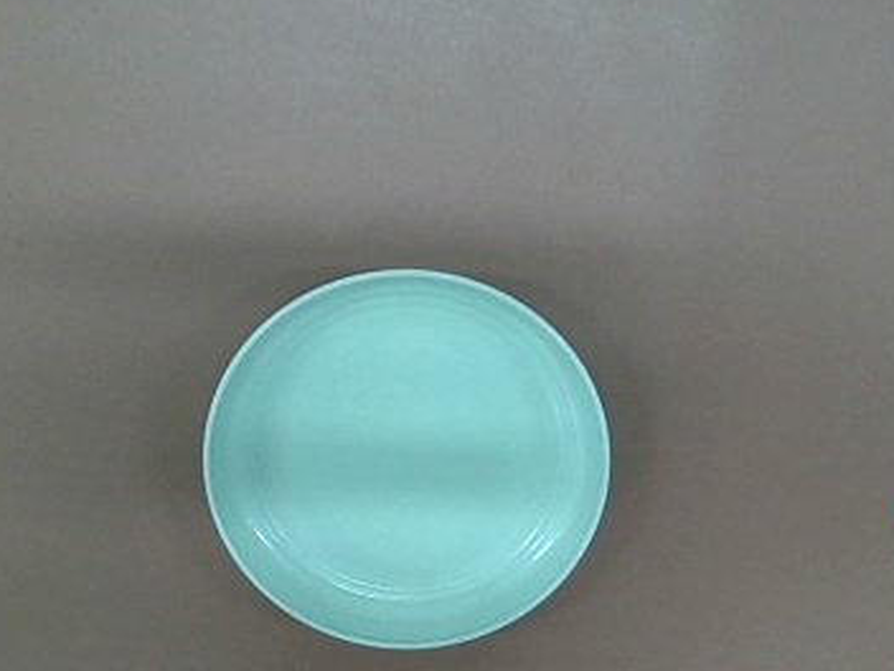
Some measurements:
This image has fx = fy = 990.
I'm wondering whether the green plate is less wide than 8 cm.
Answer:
no
